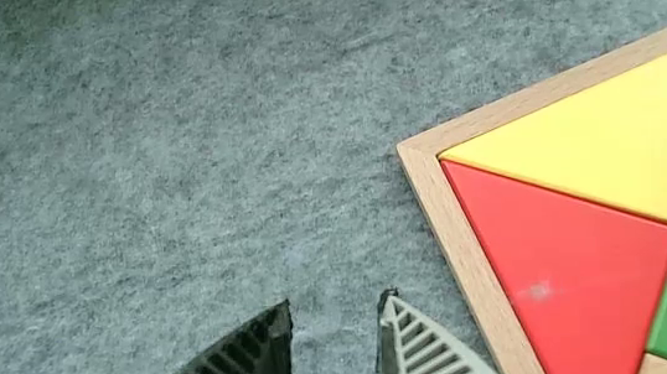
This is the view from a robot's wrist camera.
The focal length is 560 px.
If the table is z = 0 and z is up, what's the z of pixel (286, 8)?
It's 0.0 cm up.
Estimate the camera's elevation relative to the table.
The camera is at 16.8 cm.
